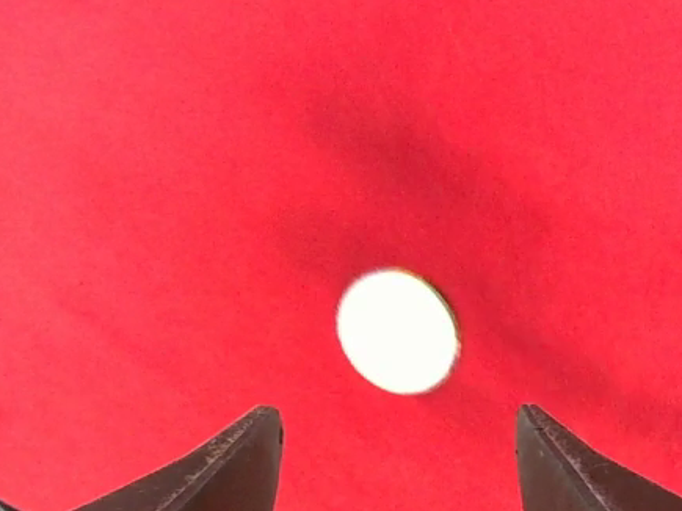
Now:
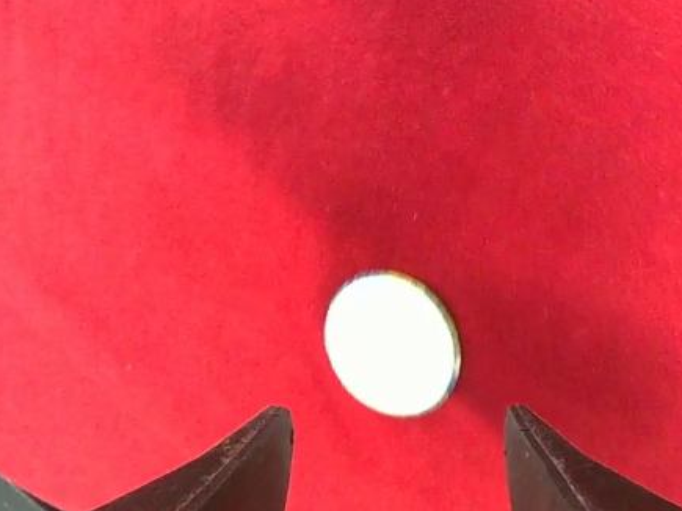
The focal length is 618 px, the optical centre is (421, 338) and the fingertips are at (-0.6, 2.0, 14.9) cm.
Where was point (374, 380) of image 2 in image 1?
[383, 362]
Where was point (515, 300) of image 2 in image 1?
[503, 287]
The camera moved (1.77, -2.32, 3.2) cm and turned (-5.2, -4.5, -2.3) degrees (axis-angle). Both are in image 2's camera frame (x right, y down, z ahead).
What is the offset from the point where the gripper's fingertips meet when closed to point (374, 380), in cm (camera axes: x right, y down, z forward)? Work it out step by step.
In image 1: (383, 362)
Lens distortion: small
With the camera's turn undone = (383, 362) rotated by (5.2, 4.5, 2.3) degrees = (432, 305)
Parallax in y = 305 − 380 = -75 px
Pixels from centre = 305 − 338 = -33 px
Depth = (focal length × move down − pixels from centre × move ahead) ÷ parallax = (618 × (-2.32) − (-33) × 3.2) ÷ (-75) = (-1433.76 − (-105.6)) ÷ (-75) = -1328.16 ÷ (-75) = 17.7 cm
Right of the camera = (x − centre x) × depth ÷ focal length = (374 − 421) × 17.7 ÷ 618 = -1.3 cm
Down from the camera = (y − centre y) × depth ÷ focal length = (380 − 338) × 17.7 ÷ 618 = 1.2 cm
Offset = (right, down, depth) − fingertips = (-1.3, 1.2, 17.7) − (-0.6, 2.0, 14.9) = (-0.7, -0.8, 2.8) cm
Is that point where the fingertips would close? no
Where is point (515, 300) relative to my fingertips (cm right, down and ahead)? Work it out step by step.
In image 1: (503, 287)
Lens distortion: small
With the camera's turn undone = (503, 287) rotated by (5.2, 4.5, 2.3) degrees = (557, 233)
Parallax in y = 233 − 300 = -67 px
Pixels from centre = 233 − 338 = -105 px
Depth = (focal length × move down − pixels from centre × move ahead) ÷ parallax = (618 × (-2.32) − (-105) × 3.2) ÷ (-67) = (-1433.76 − (-336)) ÷ (-67) = -1097.76 ÷ (-67) = 16.4 cm
Right of the camera = (x − centre x) × depth ÷ focal length = (515 − 421) × 16.4 ÷ 618 = 2.5 cm
Down from the camera = (y − centre y) × depth ÷ focal length = (300 − 338) × 16.4 ÷ 618 = -1.0 cm
Offset = (right, down, depth) − fingertips = (2.5, -1.0, 16.4) − (-0.6, 2.0, 14.9) = (3.1, -3.0, 1.5) cm
Is that point where the fingertips would close? no
